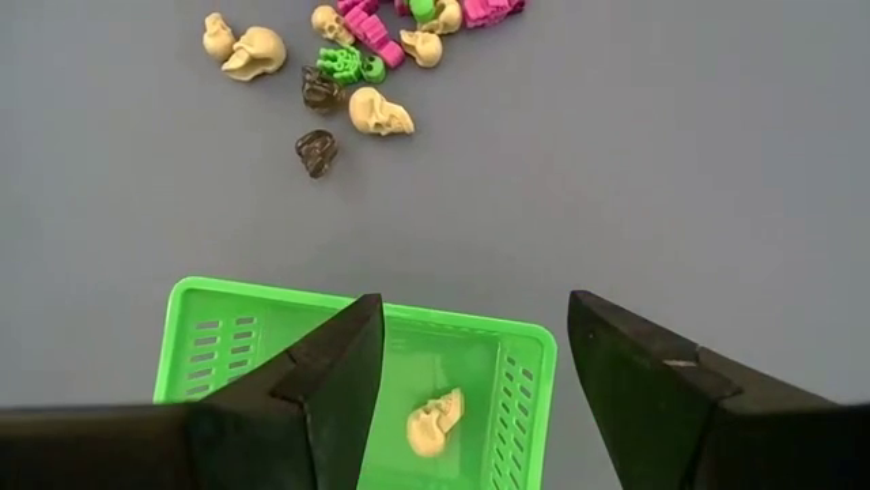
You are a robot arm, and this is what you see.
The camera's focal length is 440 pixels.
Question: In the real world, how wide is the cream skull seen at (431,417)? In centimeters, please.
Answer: 1.9cm.

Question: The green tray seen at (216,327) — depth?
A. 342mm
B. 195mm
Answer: B. 195mm

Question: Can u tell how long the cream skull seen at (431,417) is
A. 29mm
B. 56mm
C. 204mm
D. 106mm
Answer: A. 29mm

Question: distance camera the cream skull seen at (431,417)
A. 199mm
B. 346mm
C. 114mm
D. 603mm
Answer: A. 199mm

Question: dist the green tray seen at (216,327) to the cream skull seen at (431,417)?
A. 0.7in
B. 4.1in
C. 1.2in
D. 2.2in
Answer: B. 4.1in

